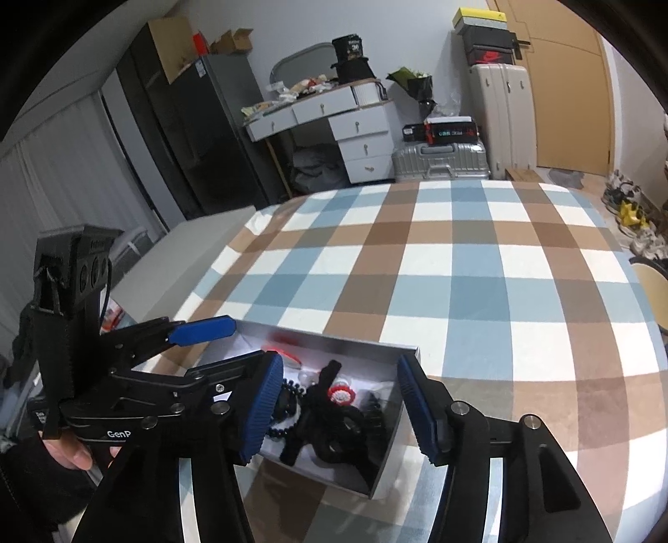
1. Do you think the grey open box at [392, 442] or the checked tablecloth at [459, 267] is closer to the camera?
The grey open box.
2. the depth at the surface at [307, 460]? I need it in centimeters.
17.1 centimeters.
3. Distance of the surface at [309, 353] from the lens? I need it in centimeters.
21.2 centimeters.
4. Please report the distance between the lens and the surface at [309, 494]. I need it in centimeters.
15.0 centimeters.
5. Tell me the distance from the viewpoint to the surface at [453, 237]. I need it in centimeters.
32.0 centimeters.
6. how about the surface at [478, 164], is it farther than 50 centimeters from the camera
Yes.
